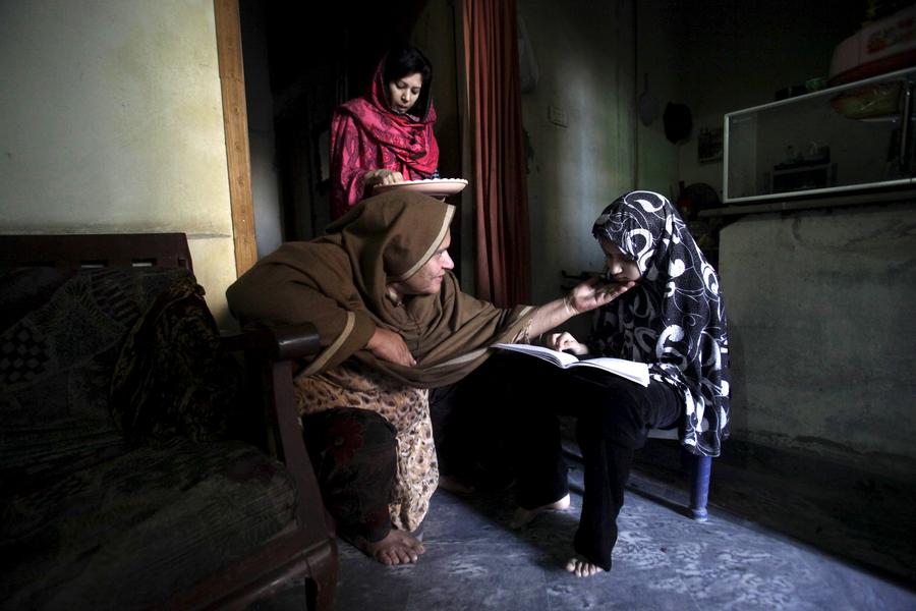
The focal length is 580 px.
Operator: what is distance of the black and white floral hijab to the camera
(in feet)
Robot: 5.4
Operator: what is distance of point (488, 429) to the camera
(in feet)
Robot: 6.2
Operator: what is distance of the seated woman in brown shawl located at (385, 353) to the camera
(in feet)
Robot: 4.9
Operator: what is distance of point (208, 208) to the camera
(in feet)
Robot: 6.1
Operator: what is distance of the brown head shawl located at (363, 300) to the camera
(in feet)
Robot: 5.2
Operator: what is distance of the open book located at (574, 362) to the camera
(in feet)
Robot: 5.0
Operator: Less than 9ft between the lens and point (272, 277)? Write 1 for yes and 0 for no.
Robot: 1
